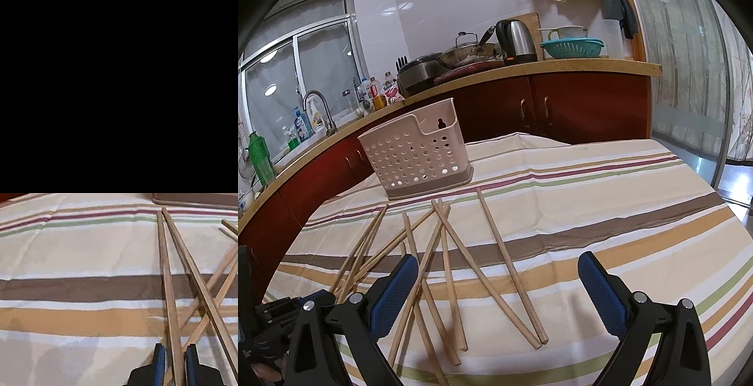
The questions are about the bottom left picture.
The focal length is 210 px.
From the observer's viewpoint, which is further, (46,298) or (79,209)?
(79,209)

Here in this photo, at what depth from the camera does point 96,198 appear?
327mm

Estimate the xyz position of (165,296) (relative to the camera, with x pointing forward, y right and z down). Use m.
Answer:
(0.171, 0.037, 0.006)

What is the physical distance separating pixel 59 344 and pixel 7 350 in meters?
0.05

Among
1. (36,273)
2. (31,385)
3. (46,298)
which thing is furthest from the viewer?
(36,273)

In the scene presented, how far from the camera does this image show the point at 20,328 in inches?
6.73

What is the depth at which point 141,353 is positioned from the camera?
14.1 centimetres

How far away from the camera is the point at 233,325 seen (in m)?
0.14

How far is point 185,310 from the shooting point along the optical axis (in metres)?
0.16

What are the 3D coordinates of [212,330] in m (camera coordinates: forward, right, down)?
(0.144, 0.067, 0.030)

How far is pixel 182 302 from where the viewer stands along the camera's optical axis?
16.5 cm

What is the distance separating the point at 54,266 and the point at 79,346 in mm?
100

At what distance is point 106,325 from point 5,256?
0.596 feet

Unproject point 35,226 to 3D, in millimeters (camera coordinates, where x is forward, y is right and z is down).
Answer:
(292, -127, -91)

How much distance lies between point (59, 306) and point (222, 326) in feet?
0.43

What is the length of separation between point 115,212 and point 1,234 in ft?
0.61

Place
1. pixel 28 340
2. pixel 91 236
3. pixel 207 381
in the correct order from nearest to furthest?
pixel 207 381
pixel 28 340
pixel 91 236

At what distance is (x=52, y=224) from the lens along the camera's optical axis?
11.24 inches

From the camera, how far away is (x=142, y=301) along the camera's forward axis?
0.563 feet

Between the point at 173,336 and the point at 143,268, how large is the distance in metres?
0.08

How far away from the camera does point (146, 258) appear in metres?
0.21

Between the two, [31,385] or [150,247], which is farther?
[150,247]
